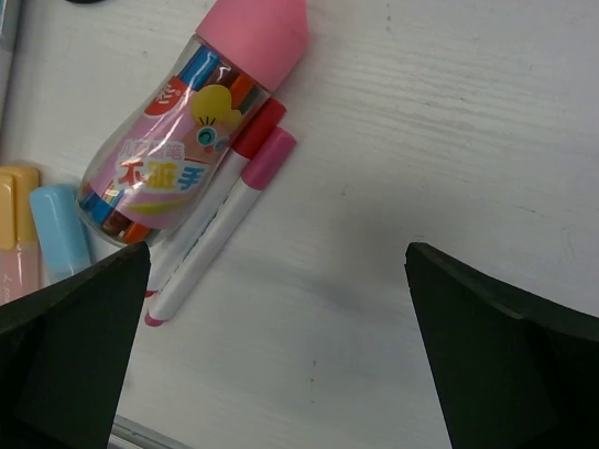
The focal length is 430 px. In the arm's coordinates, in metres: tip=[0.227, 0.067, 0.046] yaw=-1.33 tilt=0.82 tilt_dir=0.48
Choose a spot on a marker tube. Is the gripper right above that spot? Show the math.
Marker tube: at (188, 146)
Going straight down, the gripper lands at: (307, 230)
Error right in the picture ≈ -0.042 m
Error up in the picture ≈ 0.039 m
Picture right, in the arm's axes = (cos(yaw), sin(yaw)) = (cos(-1.33), sin(-1.33)) = (0.238, -0.971)
Picture up, in the arm's axes = (-sin(yaw), cos(yaw)) = (0.971, 0.238)
Move = error right × picture right + error up × picture up = -0.042 × (0.238, -0.971) + 0.039 × (0.971, 0.238) = (0.028, 0.050) m
New position = tip + move = (0.227, 0.067) + (0.028, 0.050) = (0.255, 0.117) m
Distance to move = √(0.028² + 0.050²) = 0.057 m
Lined up (within 0.02 m)? 0.057 ≥ 0.02, so no
